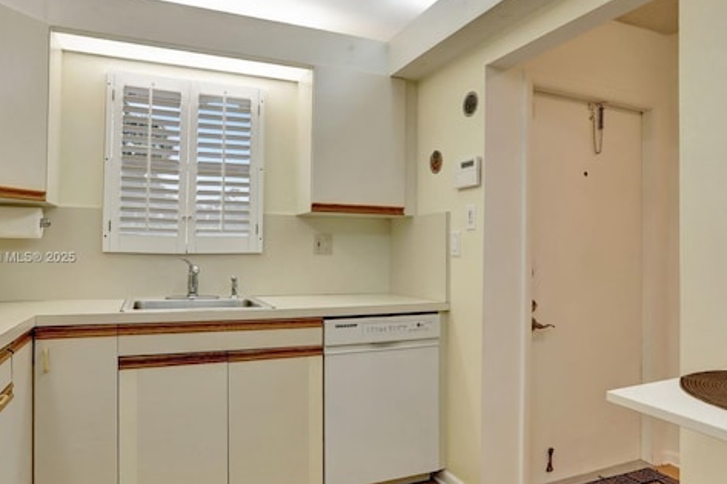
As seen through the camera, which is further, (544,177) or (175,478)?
(544,177)

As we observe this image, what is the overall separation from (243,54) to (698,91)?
1984 millimetres

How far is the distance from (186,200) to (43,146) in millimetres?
696

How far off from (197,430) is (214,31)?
6.17 feet

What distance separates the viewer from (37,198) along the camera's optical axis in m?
2.19

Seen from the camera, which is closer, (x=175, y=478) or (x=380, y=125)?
(x=175, y=478)

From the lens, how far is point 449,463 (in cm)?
250

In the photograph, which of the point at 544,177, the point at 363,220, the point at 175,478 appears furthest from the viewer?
the point at 363,220

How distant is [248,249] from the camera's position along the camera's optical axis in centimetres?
281

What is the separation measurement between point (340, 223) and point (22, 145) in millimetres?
1636

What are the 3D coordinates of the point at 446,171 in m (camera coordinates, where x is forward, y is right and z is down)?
(2.60, 0.44, -0.37)

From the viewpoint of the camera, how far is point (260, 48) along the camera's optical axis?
2543 mm

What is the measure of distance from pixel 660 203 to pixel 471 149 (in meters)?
1.27

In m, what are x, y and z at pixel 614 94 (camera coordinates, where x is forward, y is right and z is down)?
(2.67, 1.37, -0.80)

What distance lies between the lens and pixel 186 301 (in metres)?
2.55

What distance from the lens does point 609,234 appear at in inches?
108

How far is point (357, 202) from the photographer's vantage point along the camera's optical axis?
275cm

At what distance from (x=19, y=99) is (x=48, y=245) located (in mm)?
731

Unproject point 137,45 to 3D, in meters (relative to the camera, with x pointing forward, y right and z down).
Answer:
(2.40, -1.08, -0.94)

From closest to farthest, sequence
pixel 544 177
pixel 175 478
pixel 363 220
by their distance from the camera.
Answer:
pixel 175 478
pixel 544 177
pixel 363 220

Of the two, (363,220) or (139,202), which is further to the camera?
(363,220)

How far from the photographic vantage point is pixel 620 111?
2.77 meters

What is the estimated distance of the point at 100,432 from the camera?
1.96 m
